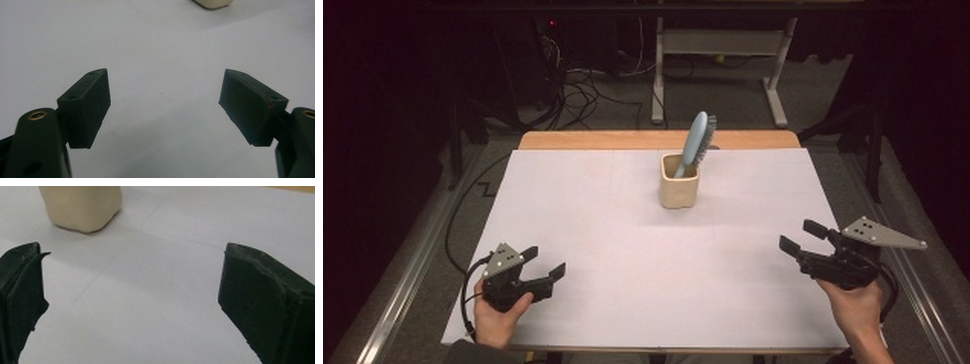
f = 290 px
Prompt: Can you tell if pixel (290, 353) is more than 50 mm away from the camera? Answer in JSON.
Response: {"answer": true}

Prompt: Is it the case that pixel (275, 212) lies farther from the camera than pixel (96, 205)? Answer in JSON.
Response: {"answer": true}

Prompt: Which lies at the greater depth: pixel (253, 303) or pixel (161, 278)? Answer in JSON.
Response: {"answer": "pixel (161, 278)"}

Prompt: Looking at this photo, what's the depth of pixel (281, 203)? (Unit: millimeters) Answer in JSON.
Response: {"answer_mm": 384}

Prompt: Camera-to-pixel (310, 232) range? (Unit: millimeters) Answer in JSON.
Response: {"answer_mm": 342}

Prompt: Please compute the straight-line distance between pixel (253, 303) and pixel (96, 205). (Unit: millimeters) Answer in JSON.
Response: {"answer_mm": 260}

